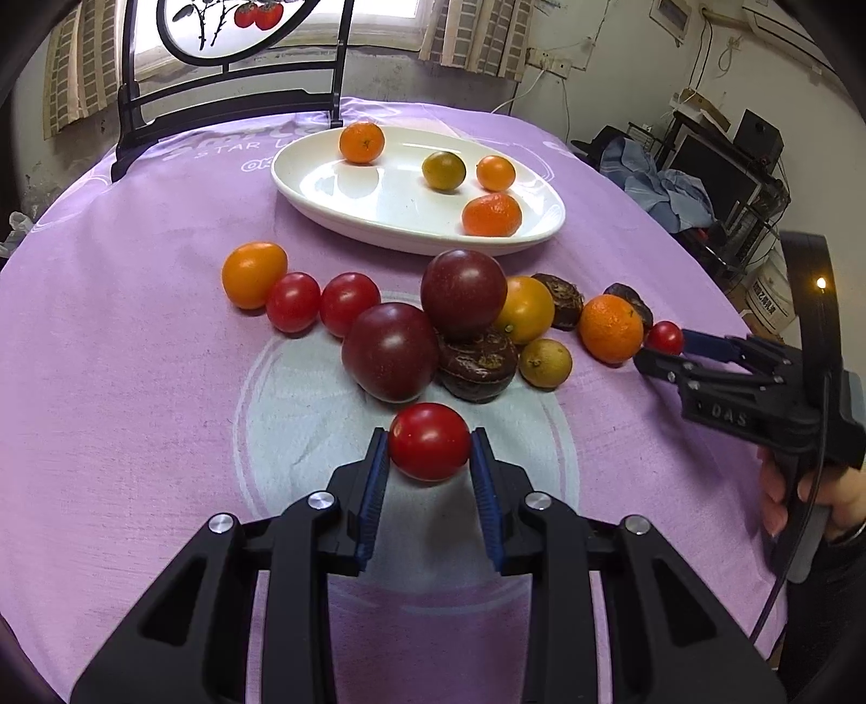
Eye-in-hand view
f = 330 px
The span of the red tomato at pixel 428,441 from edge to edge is 28 millimetres.
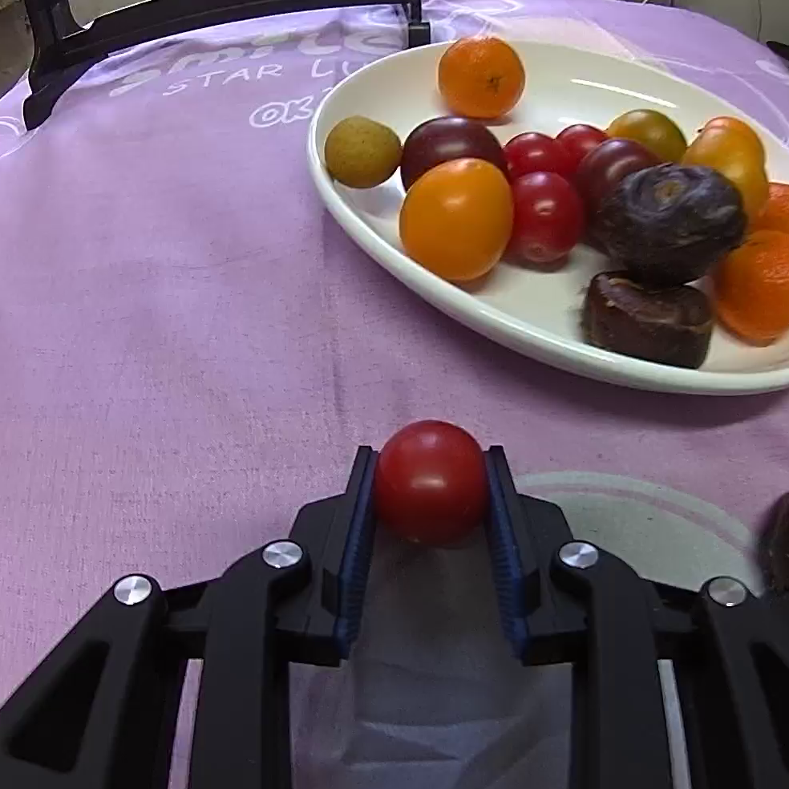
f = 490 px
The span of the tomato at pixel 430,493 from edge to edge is 25 millimetres.
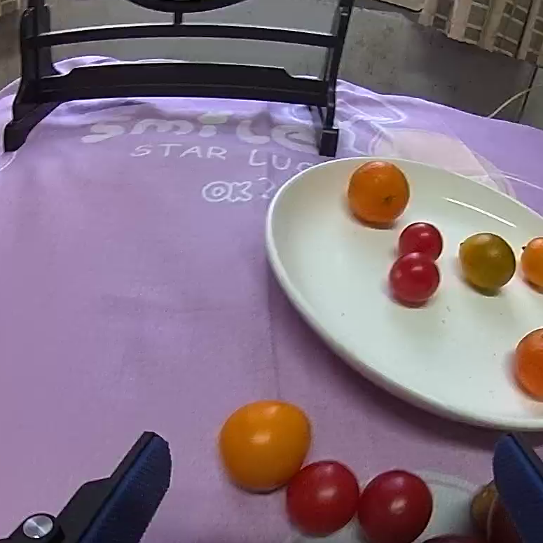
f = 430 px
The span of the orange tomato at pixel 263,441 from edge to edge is 38 millimetres.
